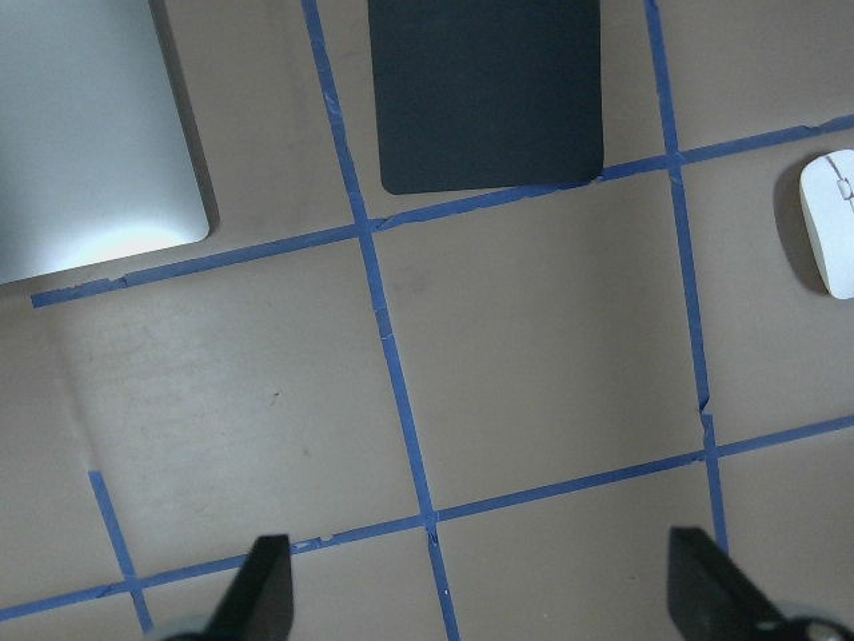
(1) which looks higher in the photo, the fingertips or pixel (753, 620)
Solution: The fingertips.
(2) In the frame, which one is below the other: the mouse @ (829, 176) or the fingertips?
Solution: The fingertips.
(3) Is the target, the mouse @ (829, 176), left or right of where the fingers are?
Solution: Right.
